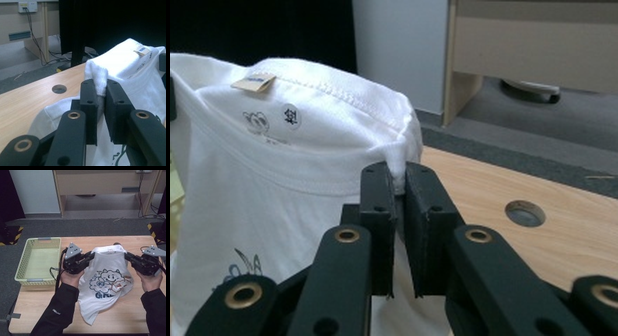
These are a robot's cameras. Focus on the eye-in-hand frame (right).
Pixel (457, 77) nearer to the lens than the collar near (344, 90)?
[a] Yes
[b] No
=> [b]
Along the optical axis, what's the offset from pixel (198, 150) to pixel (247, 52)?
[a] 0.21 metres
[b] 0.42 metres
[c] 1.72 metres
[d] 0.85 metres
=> [d]
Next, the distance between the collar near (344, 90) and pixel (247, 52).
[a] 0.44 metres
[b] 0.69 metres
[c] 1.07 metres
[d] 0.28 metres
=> [c]
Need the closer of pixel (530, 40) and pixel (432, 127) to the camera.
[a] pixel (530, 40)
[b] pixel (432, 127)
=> [a]
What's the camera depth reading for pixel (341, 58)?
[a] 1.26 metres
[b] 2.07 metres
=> [a]
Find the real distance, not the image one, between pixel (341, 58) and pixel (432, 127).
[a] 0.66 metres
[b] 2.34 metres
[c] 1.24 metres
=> [a]
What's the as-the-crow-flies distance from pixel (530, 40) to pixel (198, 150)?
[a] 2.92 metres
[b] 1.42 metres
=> [b]
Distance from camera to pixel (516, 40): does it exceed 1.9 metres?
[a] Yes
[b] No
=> [b]
